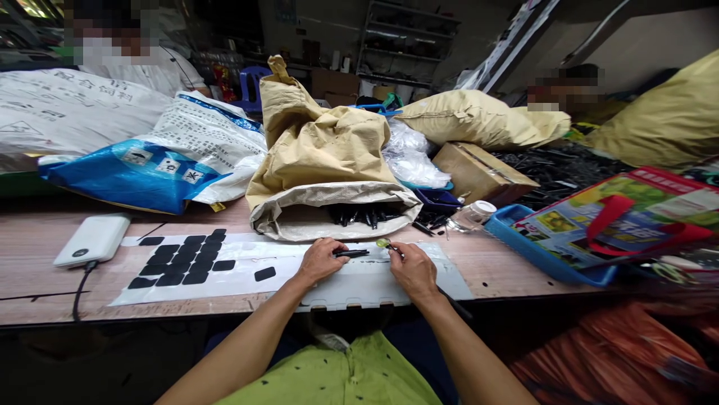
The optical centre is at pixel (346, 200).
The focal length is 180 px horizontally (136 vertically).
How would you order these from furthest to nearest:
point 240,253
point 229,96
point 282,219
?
point 229,96 > point 282,219 > point 240,253

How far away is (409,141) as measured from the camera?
759 millimetres

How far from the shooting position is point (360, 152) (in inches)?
16.98

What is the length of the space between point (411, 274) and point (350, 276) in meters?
0.136

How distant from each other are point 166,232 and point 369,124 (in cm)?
59.2

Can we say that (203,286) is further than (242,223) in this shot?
No

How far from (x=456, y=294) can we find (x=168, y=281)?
1.941 feet

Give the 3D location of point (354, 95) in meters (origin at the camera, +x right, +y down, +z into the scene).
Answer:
(0.135, -2.308, 2.918)

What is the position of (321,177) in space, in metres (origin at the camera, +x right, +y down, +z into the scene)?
(-0.063, -0.084, 0.458)

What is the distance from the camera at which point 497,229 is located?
51.5 centimetres

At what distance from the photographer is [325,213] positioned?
528 mm

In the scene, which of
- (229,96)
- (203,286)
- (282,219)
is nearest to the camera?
(203,286)

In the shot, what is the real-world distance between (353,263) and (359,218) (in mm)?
164

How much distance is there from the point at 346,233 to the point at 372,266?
11.5 centimetres

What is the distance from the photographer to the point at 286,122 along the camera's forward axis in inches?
16.31

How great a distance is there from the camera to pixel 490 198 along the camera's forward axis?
0.546 metres

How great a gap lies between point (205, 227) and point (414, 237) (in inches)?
21.99

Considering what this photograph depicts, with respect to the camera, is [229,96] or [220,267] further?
[229,96]

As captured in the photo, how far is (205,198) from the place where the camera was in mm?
410

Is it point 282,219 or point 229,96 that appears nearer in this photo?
point 282,219

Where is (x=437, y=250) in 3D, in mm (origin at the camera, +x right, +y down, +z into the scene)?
(246, 175, 473)

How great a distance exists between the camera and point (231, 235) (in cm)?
43.2

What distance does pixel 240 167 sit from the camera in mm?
580
